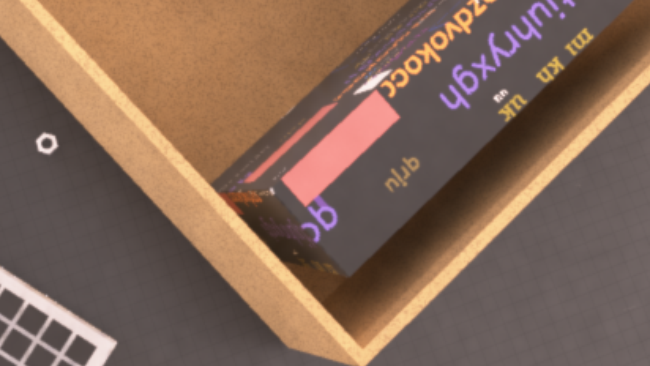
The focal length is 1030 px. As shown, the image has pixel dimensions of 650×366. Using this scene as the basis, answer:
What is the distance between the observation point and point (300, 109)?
2.235ft

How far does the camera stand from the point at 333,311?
65.2 cm

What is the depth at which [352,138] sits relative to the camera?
0.516m

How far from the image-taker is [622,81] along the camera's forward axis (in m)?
0.565

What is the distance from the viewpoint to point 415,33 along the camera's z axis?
58.1 centimetres

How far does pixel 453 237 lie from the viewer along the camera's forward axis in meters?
0.560
